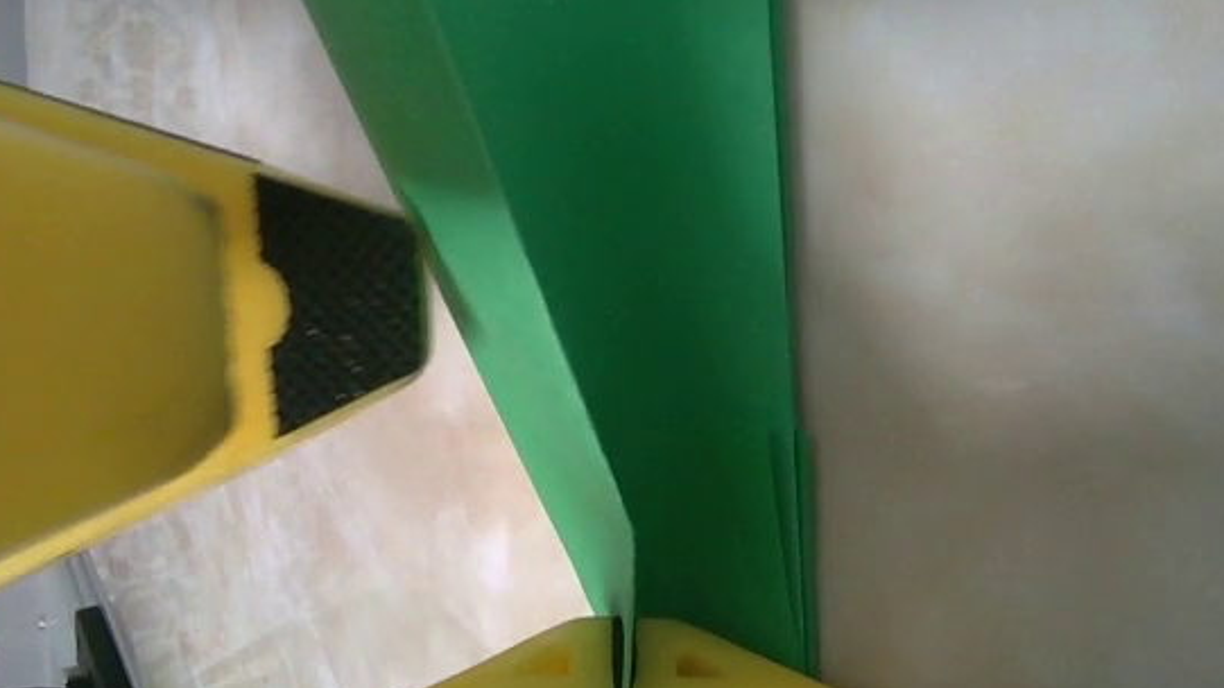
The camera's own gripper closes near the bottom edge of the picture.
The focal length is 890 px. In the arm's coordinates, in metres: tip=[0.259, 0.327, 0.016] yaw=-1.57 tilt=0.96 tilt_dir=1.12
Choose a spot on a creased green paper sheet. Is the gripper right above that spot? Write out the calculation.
Creased green paper sheet: at (623, 118)
Going straight down, the gripper lands at: (678, 648)
Gap right in the image ≈ 0.004 m
Gap up in the image ≈ 0.056 m
Image right, in the arm's axes = (cos(yaw), sin(yaw)) = (cos(-1.57), sin(-1.57)) = (0.001, -1.000)
Image up, in the arm's axes = (-sin(yaw), cos(yaw)) = (1.000, 0.001)
Move = gap right · image right + gap up · image up = 0.004 · (0.001, -1.000) + 0.056 · (1.000, 0.001) = (0.056, -0.004) m
New position = tip + move = (0.259, 0.327) + (0.056, -0.004) = (0.315, 0.323) m
Distance to move = √(0.056² + (-0.004)²) = 0.056 m
Lined up (within 0.02 m)? 0.056 ≥ 0.02, so no
